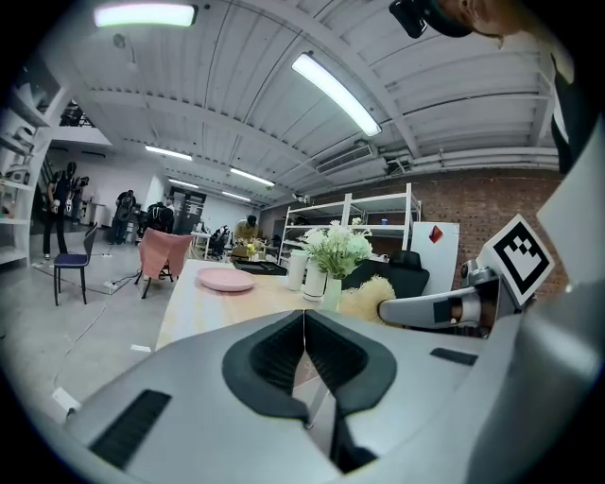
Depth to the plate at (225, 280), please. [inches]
Around 22.2 inches.
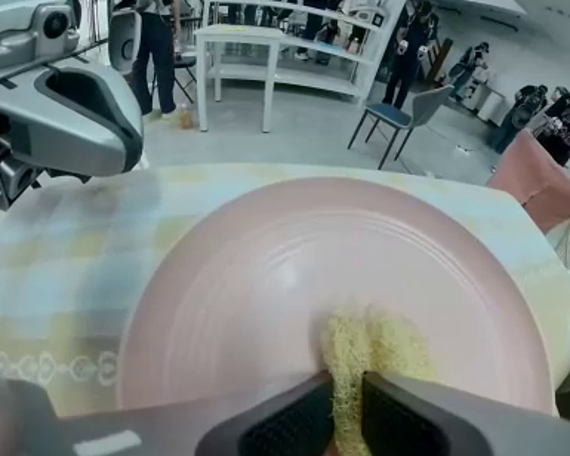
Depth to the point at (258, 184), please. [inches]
Around 8.2 inches.
